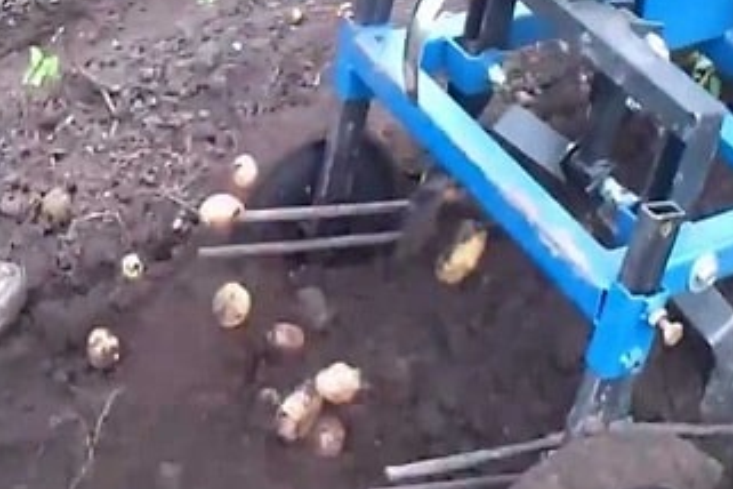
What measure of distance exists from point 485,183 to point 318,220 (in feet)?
1.46

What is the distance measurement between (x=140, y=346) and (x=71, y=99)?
28.7 inches

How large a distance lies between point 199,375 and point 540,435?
1.56 feet

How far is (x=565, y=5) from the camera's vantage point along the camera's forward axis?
2.05 metres

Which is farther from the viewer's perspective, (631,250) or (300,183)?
(300,183)

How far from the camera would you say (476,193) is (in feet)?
7.01

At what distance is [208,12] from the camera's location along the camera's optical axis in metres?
3.31

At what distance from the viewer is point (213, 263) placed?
2554mm

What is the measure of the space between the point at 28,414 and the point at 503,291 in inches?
27.0

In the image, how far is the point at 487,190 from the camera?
2.11m

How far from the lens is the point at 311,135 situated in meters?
2.89

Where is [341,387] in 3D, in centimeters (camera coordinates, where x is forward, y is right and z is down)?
(233, -3, 19)

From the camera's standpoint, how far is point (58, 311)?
8.44 ft

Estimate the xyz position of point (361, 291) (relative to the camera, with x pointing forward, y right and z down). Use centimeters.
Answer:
(250, -1, 7)

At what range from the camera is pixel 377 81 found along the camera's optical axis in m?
2.27

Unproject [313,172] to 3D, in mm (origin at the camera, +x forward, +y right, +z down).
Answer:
(2516, -74, -102)

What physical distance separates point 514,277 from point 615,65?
1.96ft

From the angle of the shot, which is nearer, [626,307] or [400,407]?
[626,307]

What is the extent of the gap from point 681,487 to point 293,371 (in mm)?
605

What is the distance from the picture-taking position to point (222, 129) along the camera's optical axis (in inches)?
117

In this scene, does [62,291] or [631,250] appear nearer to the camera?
[631,250]
